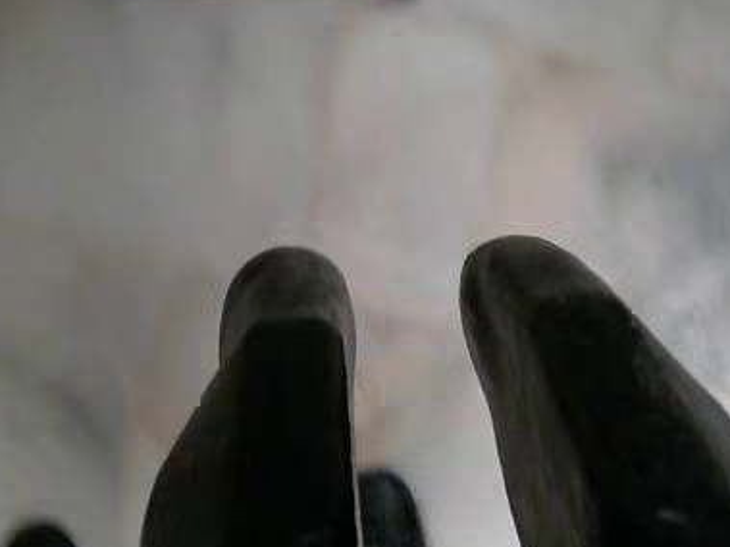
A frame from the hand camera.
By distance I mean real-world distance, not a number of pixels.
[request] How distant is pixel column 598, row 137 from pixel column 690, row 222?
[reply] About 10.2 cm
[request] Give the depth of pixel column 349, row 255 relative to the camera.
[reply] About 66.2 cm
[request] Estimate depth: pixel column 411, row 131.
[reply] About 66.9 cm
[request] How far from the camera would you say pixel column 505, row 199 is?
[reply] About 65.9 cm
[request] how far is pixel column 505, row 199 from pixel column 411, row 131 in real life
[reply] About 9.9 cm
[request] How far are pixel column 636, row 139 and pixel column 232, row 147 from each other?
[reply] About 34.9 cm
